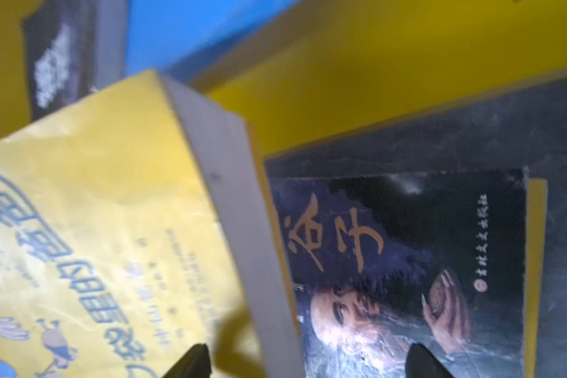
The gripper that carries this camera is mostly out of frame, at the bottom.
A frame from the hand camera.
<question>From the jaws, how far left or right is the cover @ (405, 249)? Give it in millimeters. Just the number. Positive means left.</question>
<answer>-59</answer>
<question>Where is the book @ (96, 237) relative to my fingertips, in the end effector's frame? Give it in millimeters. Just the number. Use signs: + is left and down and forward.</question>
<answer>[71, -36, 18]</answer>
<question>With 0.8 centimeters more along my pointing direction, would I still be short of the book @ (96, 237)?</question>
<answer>yes</answer>
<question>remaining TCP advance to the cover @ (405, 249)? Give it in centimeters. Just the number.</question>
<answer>6.6</answer>
